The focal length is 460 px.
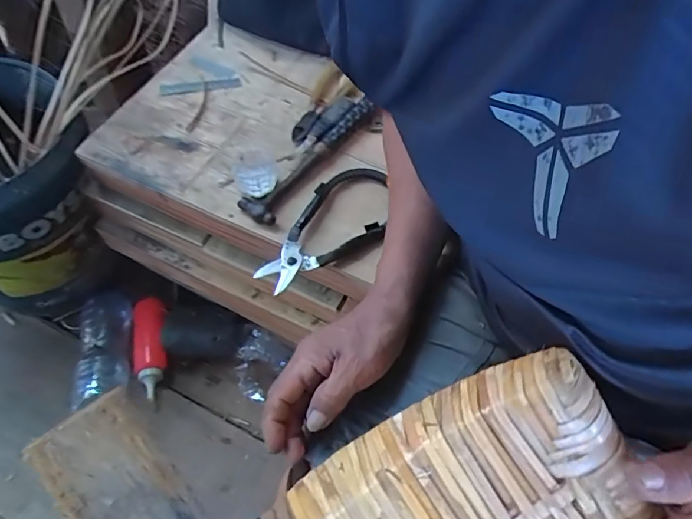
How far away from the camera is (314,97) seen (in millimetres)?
687

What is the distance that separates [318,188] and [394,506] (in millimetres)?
399

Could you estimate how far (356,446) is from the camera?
31.7 cm

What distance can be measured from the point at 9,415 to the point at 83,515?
707 mm

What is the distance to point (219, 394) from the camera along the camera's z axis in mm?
829

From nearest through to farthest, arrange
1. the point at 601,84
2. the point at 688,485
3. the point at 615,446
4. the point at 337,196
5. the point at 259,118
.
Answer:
the point at 601,84 < the point at 688,485 < the point at 615,446 < the point at 337,196 < the point at 259,118

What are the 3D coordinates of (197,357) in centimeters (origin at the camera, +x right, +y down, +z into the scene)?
(-25.5, 17.0, 80.5)

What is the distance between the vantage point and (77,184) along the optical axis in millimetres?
706

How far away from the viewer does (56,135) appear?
648mm

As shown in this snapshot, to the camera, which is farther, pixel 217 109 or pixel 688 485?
pixel 217 109

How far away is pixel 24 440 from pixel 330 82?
735 mm

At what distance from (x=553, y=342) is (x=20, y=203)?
2.170ft

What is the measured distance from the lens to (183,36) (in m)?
1.092

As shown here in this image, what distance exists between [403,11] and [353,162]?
392mm

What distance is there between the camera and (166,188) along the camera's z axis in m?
0.613

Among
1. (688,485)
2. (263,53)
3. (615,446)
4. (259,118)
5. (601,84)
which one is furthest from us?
(263,53)

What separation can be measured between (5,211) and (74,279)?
0.196 meters

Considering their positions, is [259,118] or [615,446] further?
[259,118]

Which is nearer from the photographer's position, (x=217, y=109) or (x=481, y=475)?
(x=481, y=475)

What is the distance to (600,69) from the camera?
6.62 inches

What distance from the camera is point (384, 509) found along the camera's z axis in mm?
262

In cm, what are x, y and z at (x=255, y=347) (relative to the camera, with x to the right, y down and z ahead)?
(-14.5, 14.2, 74.5)

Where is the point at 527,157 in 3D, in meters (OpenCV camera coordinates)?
(0.090, -0.050, 0.226)
